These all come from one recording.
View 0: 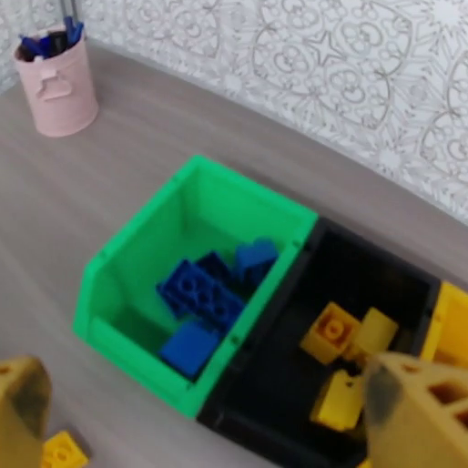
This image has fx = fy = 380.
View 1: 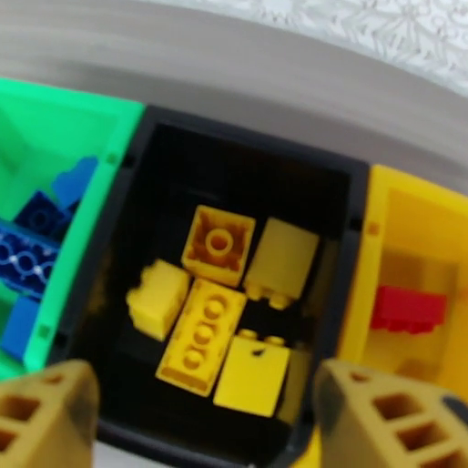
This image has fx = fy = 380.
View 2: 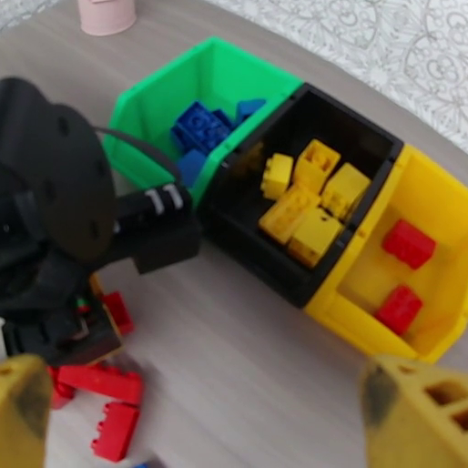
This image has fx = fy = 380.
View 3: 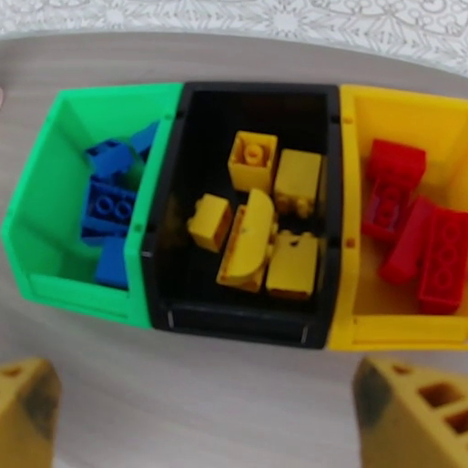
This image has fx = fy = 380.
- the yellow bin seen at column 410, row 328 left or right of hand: right
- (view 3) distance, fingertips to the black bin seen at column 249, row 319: 14.6cm
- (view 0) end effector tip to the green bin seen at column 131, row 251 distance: 21.6cm
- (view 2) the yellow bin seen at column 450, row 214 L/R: right
